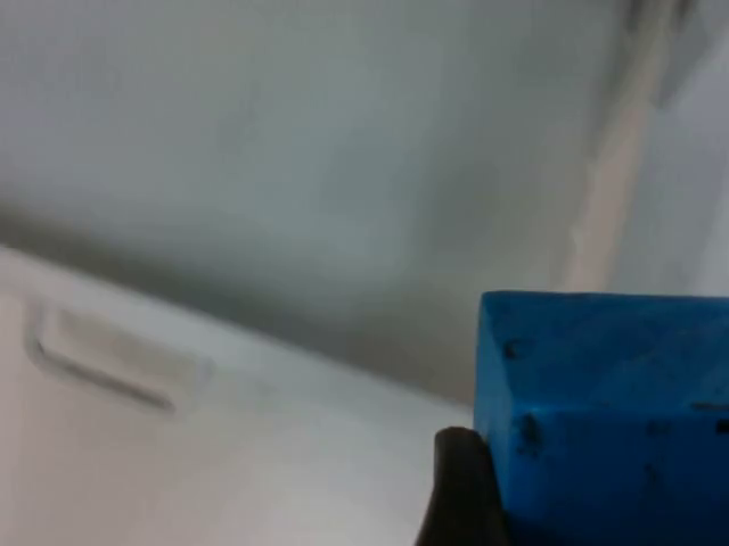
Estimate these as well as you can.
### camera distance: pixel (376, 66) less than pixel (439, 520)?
No.

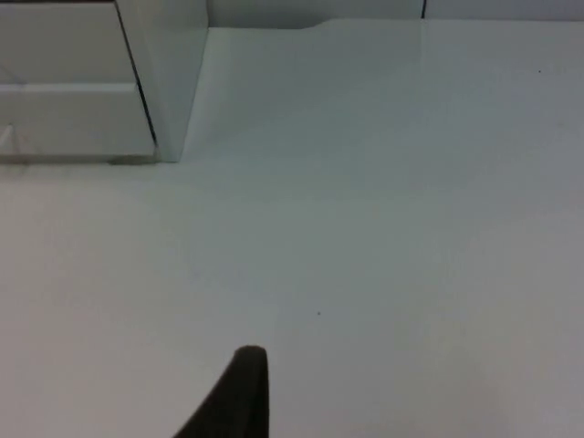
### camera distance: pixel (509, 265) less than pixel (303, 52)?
Yes.

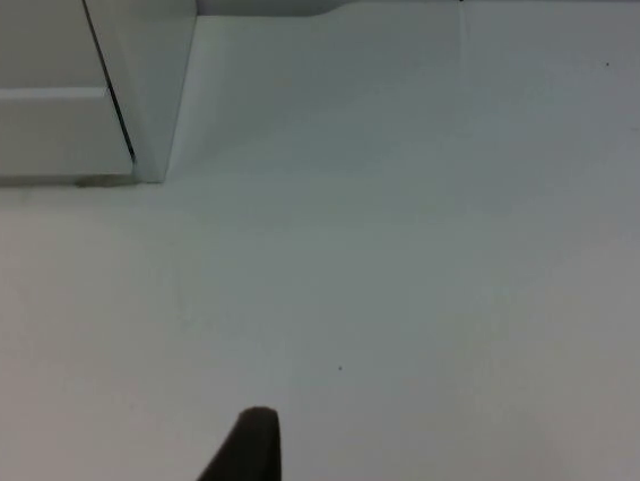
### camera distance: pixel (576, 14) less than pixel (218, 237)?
No.

